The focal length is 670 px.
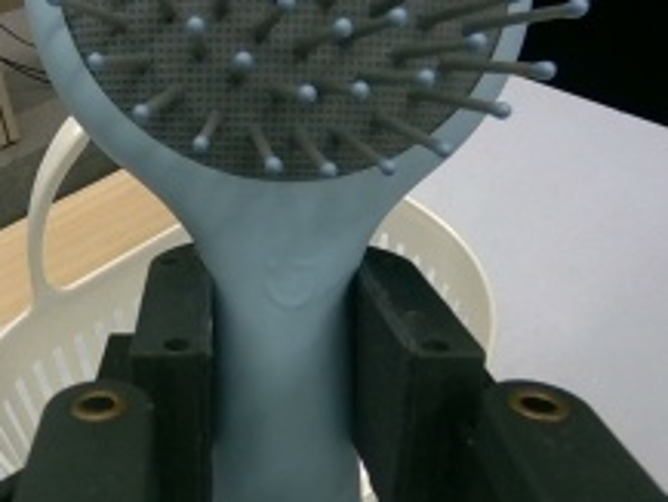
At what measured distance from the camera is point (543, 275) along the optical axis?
1.248 feet

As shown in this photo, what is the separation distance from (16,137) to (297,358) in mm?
1822

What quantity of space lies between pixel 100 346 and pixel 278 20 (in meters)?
0.171

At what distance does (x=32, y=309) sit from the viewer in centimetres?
19.2

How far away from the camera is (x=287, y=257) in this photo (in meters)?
0.090

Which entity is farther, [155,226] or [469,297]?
[155,226]

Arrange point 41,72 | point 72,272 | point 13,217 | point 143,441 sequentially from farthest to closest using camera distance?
point 41,72 → point 13,217 → point 72,272 → point 143,441

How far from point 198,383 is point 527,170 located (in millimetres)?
407

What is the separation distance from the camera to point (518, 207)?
0.423 m

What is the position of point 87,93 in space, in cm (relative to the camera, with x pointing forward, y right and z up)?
(8.2, -3.2, 2.0)

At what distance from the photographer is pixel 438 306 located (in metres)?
0.090

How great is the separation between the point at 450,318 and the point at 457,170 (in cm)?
37.1

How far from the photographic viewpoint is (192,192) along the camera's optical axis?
8.7 cm

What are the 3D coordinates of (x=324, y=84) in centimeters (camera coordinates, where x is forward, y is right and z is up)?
(8.6, -0.1, 2.1)

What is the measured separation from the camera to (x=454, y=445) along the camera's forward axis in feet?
0.266

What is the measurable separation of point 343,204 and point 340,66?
0.018 meters

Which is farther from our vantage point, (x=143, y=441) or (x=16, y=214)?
(x=16, y=214)

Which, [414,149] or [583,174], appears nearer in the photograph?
[414,149]

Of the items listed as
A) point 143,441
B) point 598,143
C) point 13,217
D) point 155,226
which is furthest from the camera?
point 13,217

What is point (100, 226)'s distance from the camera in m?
0.422

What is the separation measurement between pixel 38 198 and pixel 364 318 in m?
0.122

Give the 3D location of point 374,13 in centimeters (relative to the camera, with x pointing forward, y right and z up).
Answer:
(8.5, 0.5, 3.0)

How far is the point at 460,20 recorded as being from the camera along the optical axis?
89 mm
